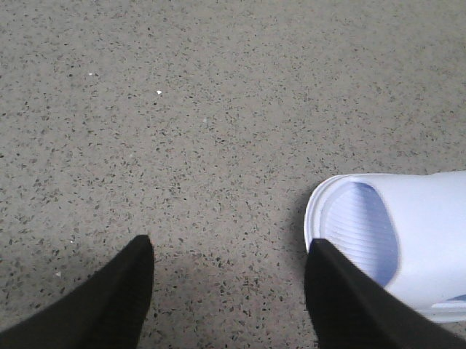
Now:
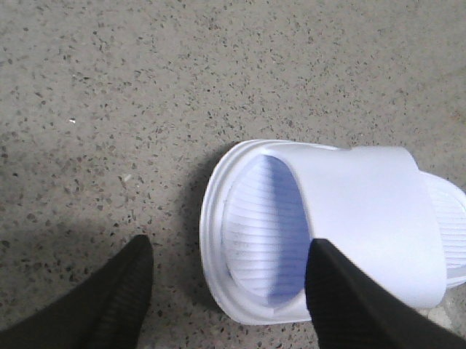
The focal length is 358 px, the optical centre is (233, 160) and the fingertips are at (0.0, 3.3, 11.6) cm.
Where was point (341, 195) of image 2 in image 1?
[423, 205]
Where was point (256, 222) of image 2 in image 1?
[351, 231]
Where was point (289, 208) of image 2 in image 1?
[379, 219]
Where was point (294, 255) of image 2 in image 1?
[389, 253]
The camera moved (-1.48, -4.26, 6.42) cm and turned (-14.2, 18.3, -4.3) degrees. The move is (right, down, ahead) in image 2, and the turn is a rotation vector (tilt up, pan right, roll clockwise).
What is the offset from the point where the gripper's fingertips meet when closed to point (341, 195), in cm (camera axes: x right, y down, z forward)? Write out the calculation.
Same point in image 1: (423, 205)
Lens distortion: small
Corrected for the turn = (423, 205) rotated by (14.2, -18.3, 4.3) degrees = (293, 124)
Disparity in y = 124 - 195 = -71 px
Pixels from centre = 124 - 160 = -36 px
Depth = (focal length × move down - pixels from centre × move ahead) / disparity = (358 × (-4.26) - (-36) × 6.42) / (-71) = (-1525.08 - (-231.12)) / (-71) = -1293.96 / (-71) = 18.2 cm
Right of the camera = (x - centre x) × depth / focal length = (341 - 233) × 18.2 / 358 = 5.5 cm
Down from the camera = (y - centre y) × depth / focal length = (195 - 160) × 18.2 / 358 = 1.8 cm
Offset = (right, down, depth) - fingertips = (5.5, 1.8, 18.2) - (0.0, 3.3, 11.6) = (5.5, -1.5, 6.6) cm
Between the fingers? no
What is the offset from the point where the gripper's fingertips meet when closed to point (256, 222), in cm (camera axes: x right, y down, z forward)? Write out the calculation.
Same point in image 1: (351, 231)
Lens distortion: small
Corrected for the turn = (351, 231) rotated by (14.2, -18.3, 4.3) degrees = (229, 143)
Disparity in y = 143 - 222 = -79 px
Pixels from centre = 143 - 160 = -17 px
Depth = (focal length × move down - pixels from centre × move ahead) / disparity = (358 × (-4.26) - (-17) × 6.42) / (-79) = (-1525.08 - (-109.14)) / (-79) = -1415.94 / (-79) = 17.9 cm
Right of the camera = (x - centre x) × depth / focal length = (256 - 233) × 17.9 / 358 = 1.1 cm
Down from the camera = (y - centre y) × depth / focal length = (222 - 160) × 17.9 / 358 = 3.1 cm
Offset = (right, down, depth) - fingertips = (1.1, 3.1, 17.9) - (0.0, 3.3, 11.6) = (1.1, -0.2, 6.3) cm
Between the fingers? no
